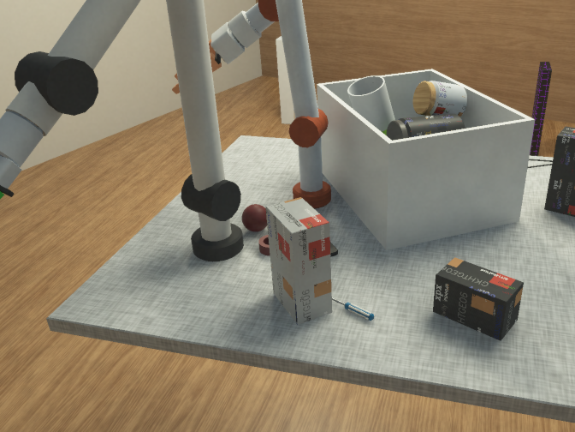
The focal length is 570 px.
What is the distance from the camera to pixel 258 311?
96.0cm

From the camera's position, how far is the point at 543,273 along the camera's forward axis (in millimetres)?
997

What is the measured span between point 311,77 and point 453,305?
0.537 metres

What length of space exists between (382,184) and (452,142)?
0.146 m

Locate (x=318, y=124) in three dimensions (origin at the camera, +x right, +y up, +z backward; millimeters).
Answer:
(65, 187, -1179)

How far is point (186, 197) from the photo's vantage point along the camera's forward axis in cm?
107.6

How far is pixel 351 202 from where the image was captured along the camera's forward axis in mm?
1249

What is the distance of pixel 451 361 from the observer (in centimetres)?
82.7

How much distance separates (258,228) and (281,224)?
30.4cm

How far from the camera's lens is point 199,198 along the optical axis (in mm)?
1052

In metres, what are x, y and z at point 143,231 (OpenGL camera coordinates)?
(-0.301, -0.031, -1.224)

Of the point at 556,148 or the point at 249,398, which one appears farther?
the point at 249,398

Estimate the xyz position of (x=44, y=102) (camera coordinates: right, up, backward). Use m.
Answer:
(-0.320, 0.150, -0.778)

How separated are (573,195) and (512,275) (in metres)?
0.278

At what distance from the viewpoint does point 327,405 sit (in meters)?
1.920

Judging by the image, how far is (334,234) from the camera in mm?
1162

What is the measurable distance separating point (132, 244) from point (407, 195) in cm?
55.8

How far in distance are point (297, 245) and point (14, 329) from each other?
1.951 meters

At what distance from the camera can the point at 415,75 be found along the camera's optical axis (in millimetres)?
1377
